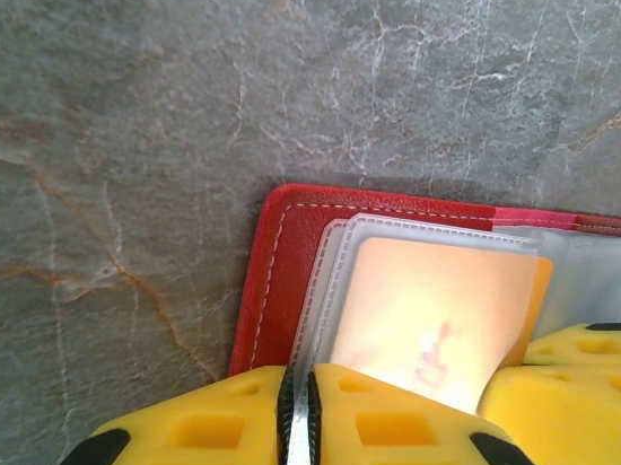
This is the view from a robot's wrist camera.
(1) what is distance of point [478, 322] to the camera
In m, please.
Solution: Approximately 0.111 m.
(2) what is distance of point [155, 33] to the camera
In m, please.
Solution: Approximately 0.061 m.
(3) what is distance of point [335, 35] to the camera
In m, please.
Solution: Approximately 0.075 m.
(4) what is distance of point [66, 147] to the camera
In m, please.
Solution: Approximately 0.060 m.
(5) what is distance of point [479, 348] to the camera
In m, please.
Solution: Approximately 0.114 m.
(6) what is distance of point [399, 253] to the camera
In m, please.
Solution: Approximately 0.095 m.
